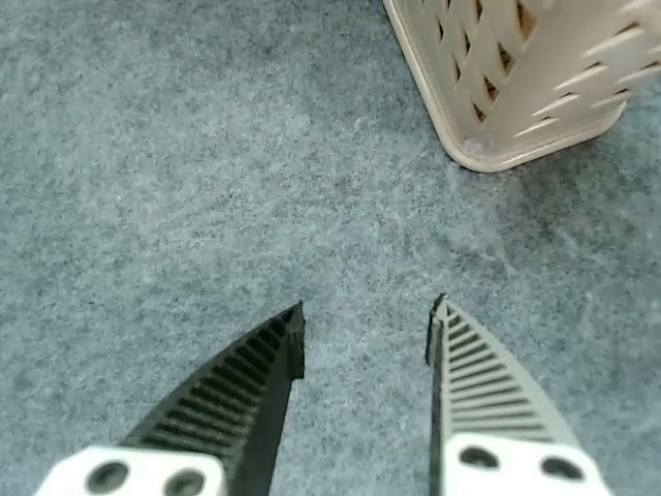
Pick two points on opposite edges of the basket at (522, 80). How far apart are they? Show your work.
Physical size ≈ 7.3 cm
Edges: (418, 85), (638, 85)
Apparent size = 638 − 418 = 220 px
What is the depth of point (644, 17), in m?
0.094
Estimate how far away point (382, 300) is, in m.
0.171
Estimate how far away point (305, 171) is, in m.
0.182
